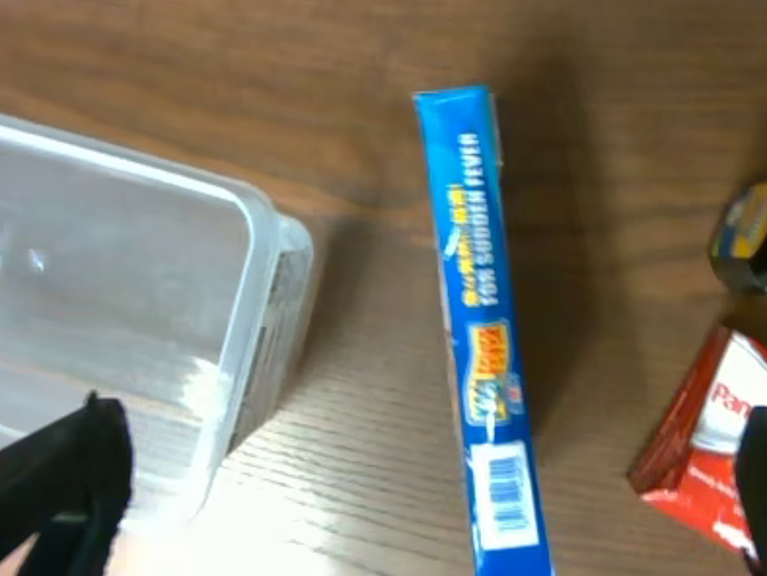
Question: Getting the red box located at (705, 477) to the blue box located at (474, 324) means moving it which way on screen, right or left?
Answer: Left.

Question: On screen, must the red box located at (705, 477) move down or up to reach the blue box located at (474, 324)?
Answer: Up.

